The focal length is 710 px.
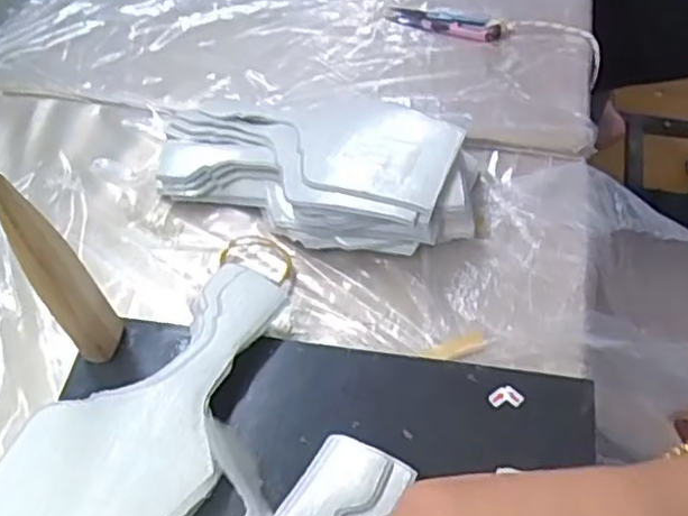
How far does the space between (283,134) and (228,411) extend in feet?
0.66

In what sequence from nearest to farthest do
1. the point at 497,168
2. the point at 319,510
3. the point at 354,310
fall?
the point at 319,510 < the point at 354,310 < the point at 497,168

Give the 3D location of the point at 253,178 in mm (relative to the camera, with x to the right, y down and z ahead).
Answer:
(-64, -56, 501)

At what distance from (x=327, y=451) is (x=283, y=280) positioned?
13.4cm

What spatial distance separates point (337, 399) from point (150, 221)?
203 mm

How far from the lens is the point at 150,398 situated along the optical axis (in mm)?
377

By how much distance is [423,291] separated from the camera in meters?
0.46

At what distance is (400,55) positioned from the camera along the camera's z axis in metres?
0.60

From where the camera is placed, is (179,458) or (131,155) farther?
(131,155)

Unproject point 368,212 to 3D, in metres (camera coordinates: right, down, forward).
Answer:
(0.015, -0.029, 0.447)

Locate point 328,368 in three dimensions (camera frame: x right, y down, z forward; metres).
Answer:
(-0.009, 0.064, 0.409)

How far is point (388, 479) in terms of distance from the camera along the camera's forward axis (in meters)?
0.36

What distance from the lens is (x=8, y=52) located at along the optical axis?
621 millimetres

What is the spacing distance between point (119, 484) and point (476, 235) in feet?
0.89

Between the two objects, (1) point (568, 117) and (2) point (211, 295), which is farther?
(1) point (568, 117)

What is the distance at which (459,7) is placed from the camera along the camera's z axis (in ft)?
2.08

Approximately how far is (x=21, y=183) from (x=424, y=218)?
30.8 centimetres

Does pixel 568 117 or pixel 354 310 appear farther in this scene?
pixel 568 117

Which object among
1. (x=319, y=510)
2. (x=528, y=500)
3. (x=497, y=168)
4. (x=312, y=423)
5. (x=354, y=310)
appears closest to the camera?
(x=528, y=500)

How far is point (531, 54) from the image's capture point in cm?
58.7

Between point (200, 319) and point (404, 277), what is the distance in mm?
135

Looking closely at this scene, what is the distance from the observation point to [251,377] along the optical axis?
0.42 m

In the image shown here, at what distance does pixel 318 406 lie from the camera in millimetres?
397
